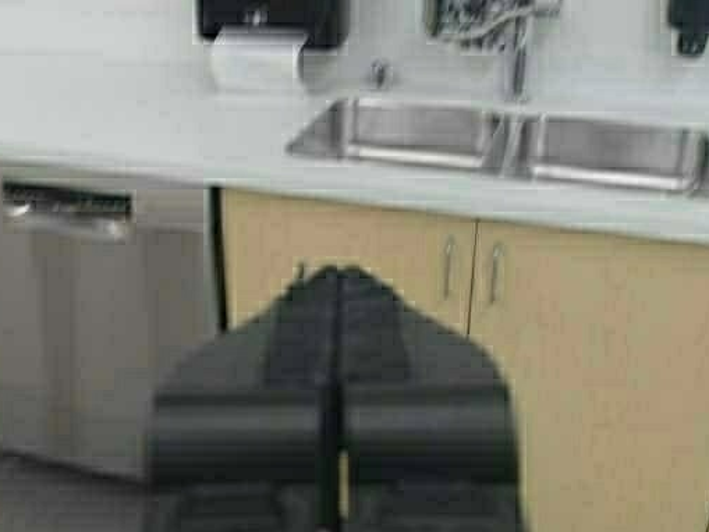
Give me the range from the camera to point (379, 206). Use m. 1.358 m
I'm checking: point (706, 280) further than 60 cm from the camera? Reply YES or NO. YES
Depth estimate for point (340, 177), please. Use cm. 136.3 cm
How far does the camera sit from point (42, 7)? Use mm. 1977 mm
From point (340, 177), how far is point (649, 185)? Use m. 0.621 m
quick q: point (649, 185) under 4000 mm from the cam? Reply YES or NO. YES
